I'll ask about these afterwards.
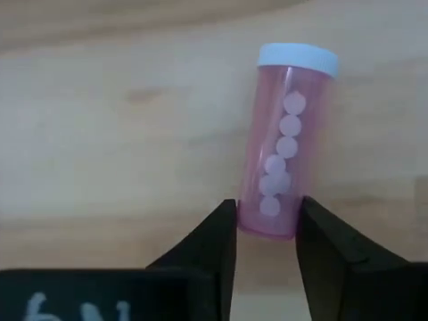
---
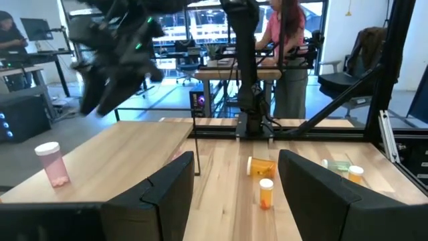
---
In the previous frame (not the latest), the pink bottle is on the right.
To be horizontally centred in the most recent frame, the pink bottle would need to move right.
